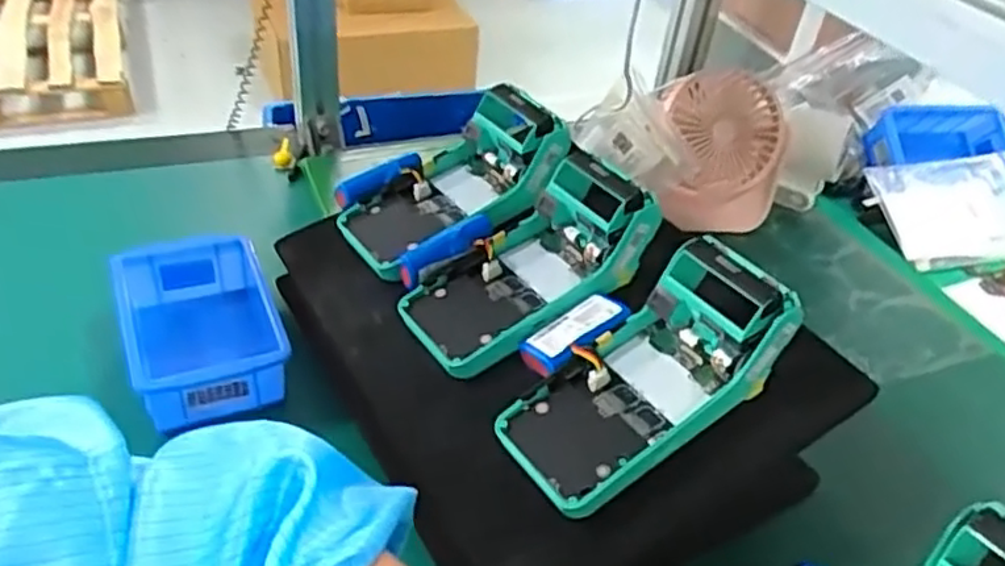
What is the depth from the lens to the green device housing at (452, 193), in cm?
57.3
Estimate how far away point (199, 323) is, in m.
0.522
